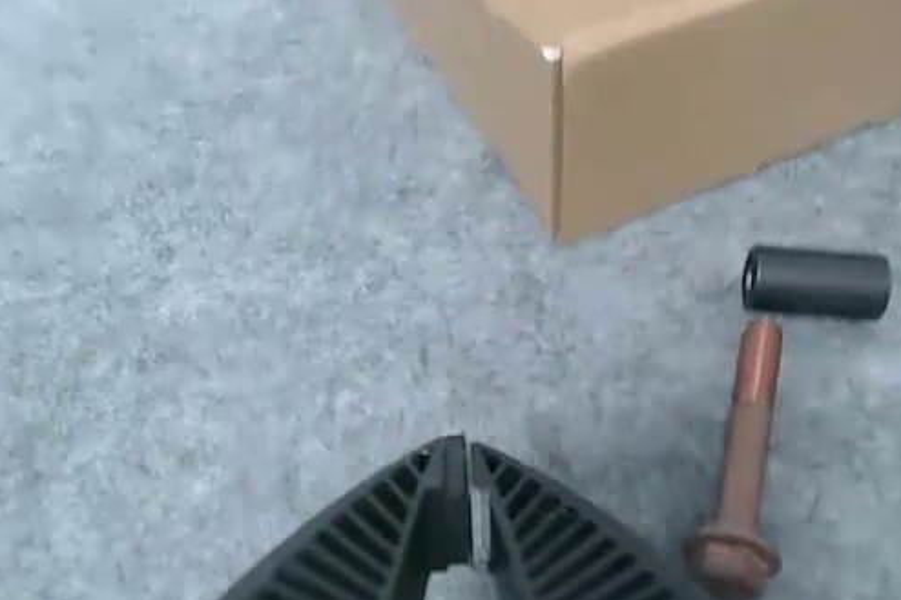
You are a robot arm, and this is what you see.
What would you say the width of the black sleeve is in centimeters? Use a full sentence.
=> The width of the black sleeve is 1.8 centimeters.
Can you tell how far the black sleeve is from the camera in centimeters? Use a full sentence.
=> Looking through the camera, the black sleeve is about 21.2 centimeters away.
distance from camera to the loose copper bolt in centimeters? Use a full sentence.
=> The photo places the loose copper bolt at a depth of 19.0 centimeters.
